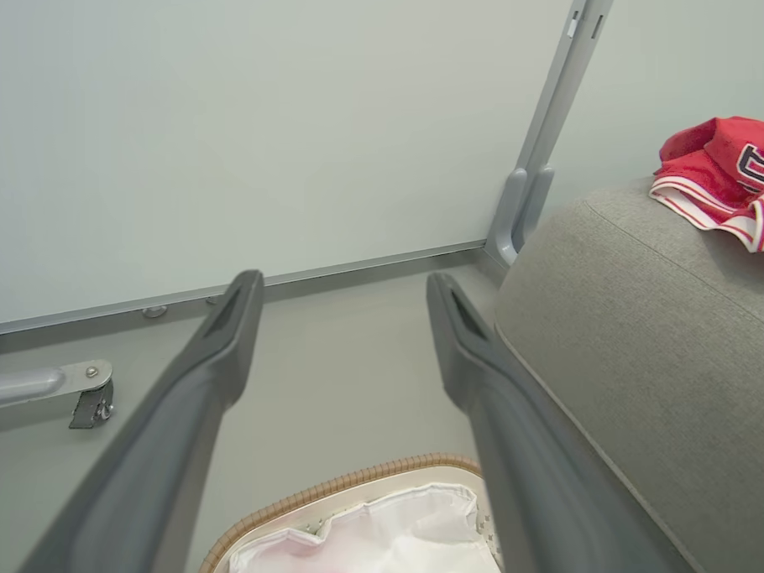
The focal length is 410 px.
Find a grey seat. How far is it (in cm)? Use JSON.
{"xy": [699, 356], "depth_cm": 35.5}
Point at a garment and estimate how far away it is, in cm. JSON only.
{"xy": [752, 179], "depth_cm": 39.2}
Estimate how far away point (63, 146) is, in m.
0.47
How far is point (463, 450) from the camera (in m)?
0.57
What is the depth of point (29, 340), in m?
0.65
